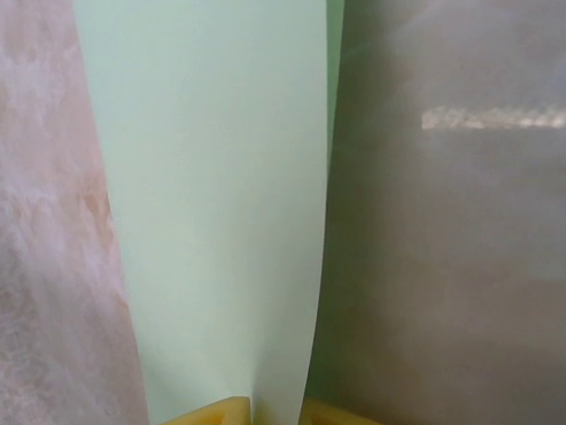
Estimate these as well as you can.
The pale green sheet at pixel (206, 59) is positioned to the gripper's left.
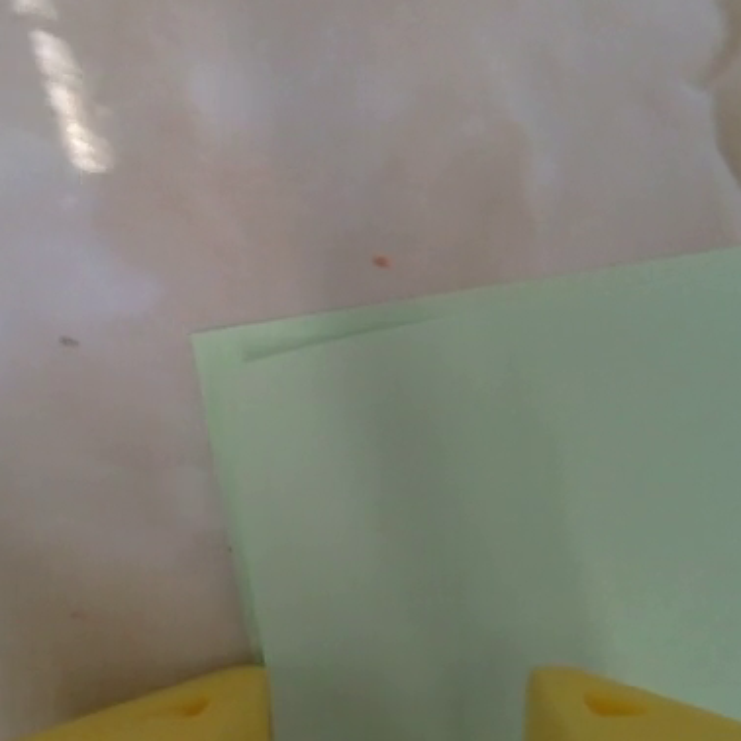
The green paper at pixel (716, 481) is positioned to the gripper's right.
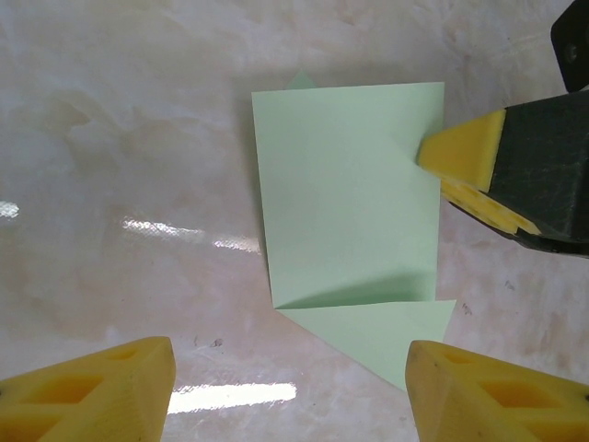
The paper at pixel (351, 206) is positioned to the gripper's right.
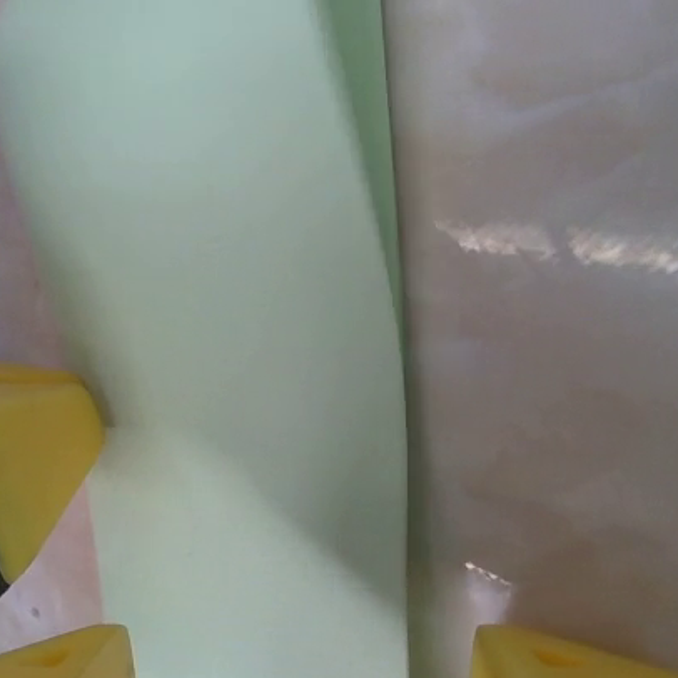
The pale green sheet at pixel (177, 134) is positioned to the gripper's left.
